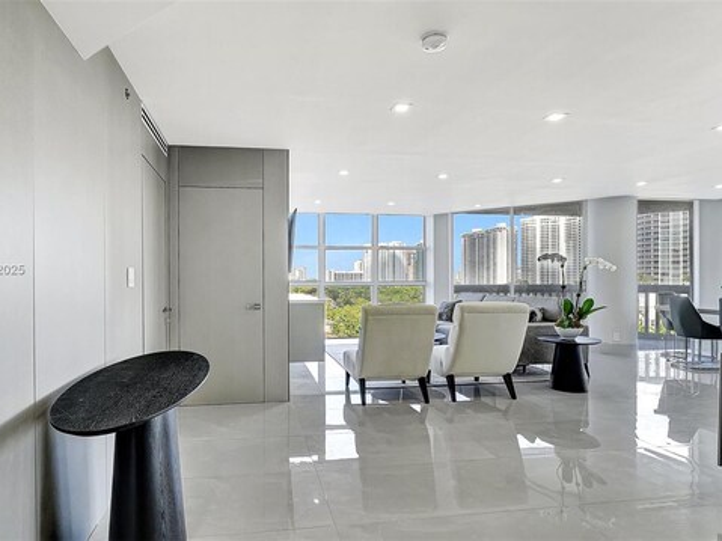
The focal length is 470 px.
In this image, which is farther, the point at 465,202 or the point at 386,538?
the point at 465,202

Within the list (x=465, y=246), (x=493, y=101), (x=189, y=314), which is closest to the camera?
(x=493, y=101)

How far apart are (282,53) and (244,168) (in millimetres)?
2024

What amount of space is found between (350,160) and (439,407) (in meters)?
2.57

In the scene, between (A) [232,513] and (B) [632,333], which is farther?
(B) [632,333]

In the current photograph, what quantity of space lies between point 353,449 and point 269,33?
260 cm

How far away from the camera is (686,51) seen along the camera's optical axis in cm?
259

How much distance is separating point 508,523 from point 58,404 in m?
2.07

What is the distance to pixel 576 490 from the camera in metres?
2.74

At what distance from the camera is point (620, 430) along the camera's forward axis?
382cm

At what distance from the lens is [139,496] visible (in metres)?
1.61

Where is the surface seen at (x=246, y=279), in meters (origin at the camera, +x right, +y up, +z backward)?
(-1.08, -0.08, -4.35)

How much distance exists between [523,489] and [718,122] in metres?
3.17

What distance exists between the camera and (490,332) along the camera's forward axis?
448 centimetres

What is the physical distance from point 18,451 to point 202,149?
3.34 metres

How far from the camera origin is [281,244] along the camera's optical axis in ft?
14.5

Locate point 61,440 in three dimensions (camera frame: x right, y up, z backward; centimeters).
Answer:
(-117, -66, -173)

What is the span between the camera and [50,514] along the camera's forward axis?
1.62 meters

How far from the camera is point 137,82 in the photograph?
270 cm

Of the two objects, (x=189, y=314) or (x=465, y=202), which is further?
(x=465, y=202)

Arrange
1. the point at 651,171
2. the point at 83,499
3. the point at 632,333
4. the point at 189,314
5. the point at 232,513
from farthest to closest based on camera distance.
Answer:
the point at 632,333, the point at 651,171, the point at 189,314, the point at 232,513, the point at 83,499

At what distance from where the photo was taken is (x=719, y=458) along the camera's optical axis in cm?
242

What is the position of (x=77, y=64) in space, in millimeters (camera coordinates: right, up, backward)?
(-1179, 860, -1858)
